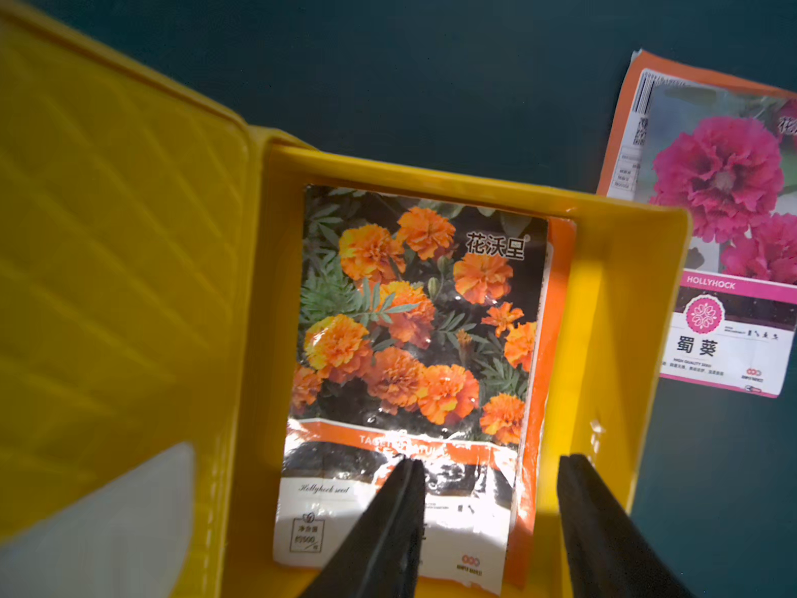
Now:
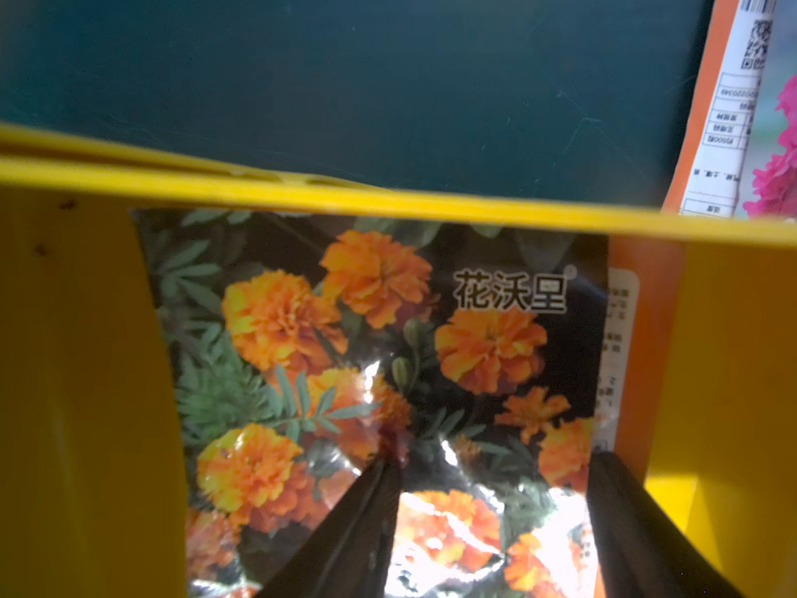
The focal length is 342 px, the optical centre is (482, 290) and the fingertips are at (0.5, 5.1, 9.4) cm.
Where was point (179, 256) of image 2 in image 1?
[322, 211]
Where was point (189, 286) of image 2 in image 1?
[323, 228]
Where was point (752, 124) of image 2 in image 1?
[639, 177]
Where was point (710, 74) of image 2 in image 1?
[615, 145]
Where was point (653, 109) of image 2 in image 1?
[582, 163]
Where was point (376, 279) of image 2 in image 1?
[425, 233]
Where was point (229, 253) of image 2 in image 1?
[349, 212]
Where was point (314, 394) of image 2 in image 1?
[382, 296]
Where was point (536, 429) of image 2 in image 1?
[504, 328]
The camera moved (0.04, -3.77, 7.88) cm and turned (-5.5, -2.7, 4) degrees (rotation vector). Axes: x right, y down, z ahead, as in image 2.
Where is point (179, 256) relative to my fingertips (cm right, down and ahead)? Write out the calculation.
Match in image 1: (322, 211)
Lens distortion: small
With the camera's turn undone = (322, 211) rotated by (5.5, 2.7, -4) degrees = (331, 189)
Shift in x = 331 - 179 = 152 px
Pixels from centre = 331 - 482 = -151 px
Depth = (focal length * move right - pixels from centre * move ahead) / shift = (342 * 0.04 - (-151) * 7.88) / 152 = (13.68 - (-1189.88)) / 152 = 1203.56 / 152 = 7.9 cm
Right of the camera = (x - centre x) * depth / focal length = (179 - 482) * 7.9 / 342 = -7.0 cm
Down from the camera = (y - centre y) * depth / focal length = (256 - 290) * 7.9 / 342 = -0.8 cm
From the fingertips = (right, down, depth) - fingertips = (-7.0, -0.8, 7.9) - (0.5, 5.1, 9.4) = (-7.5, -5.9, -1.5) cm
Is that point where the fingertips would close? no
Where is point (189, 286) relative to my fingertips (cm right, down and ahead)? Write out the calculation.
Match in image 1: (323, 228)
Lens distortion: small
With the camera's turn undone = (323, 228) rotated by (5.5, 2.7, -4) degrees = (334, 206)
Shift in x = 334 - 189 = 145 px
Pixels from centre = 334 - 482 = -148 px
Depth = (focal length * move right - pixels from centre * move ahead) / shift = (342 * 0.04 - (-148) * 7.88) / 145 = (13.68 - (-1166.24)) / 145 = 1179.92 / 145 = 8.1 cm
Right of the camera = (x - centre x) * depth / focal length = (189 - 482) * 8.1 / 342 = -6.9 cm
Down from the camera = (y - centre y) * depth / focal length = (286 - 290) * 8.1 / 342 = -0.1 cm
From the fingertips = (right, down, depth) - fingertips = (-6.9, -0.1, 8.1) - (0.5, 5.1, 9.4) = (-7.4, -5.2, -1.3) cm
Is that point where the fingertips would close? no
